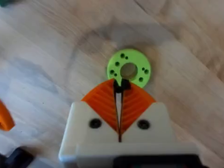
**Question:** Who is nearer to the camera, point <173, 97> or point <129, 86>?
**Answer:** point <129, 86>

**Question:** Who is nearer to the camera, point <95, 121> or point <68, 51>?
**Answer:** point <95, 121>

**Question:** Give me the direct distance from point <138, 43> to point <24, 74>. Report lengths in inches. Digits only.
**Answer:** 9.5

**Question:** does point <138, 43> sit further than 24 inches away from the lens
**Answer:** no

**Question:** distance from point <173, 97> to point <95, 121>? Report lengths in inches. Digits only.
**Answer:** 11.1

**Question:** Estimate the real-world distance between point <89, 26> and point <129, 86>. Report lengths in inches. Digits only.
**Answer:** 8.0

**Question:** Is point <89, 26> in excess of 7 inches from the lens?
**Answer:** yes

